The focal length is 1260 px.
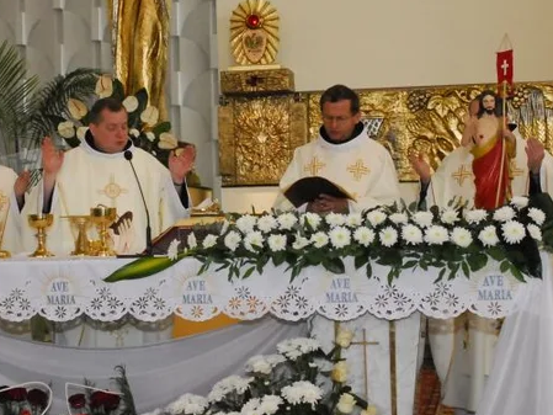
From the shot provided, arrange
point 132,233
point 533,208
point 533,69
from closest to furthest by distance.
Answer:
point 533,208
point 132,233
point 533,69

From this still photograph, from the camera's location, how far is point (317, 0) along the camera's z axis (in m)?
9.73

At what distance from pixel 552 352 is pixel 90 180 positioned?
2.68m

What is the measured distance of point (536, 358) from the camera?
484cm

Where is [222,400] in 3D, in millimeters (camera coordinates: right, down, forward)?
(-213, 752, 4968)

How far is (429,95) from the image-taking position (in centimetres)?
946

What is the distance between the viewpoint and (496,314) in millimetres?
4862

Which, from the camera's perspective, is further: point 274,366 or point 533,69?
point 533,69

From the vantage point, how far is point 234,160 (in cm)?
958

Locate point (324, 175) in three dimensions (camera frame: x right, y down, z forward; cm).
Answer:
(25, -17, 674)

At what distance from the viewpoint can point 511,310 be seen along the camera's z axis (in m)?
4.85

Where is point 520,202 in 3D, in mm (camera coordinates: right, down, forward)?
(923, -21, 4873)

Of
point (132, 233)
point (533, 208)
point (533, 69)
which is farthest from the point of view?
point (533, 69)

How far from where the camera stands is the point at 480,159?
558 centimetres

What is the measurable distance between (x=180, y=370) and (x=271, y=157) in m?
4.33

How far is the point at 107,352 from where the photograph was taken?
17.8ft

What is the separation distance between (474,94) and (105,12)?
14.3 ft

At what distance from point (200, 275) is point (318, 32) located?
503 cm

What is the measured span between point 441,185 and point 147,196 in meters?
1.71

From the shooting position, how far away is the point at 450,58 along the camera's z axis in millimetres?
9516

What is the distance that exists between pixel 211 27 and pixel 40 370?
668cm

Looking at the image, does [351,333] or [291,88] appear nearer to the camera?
[351,333]

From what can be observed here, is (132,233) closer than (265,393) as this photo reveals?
No
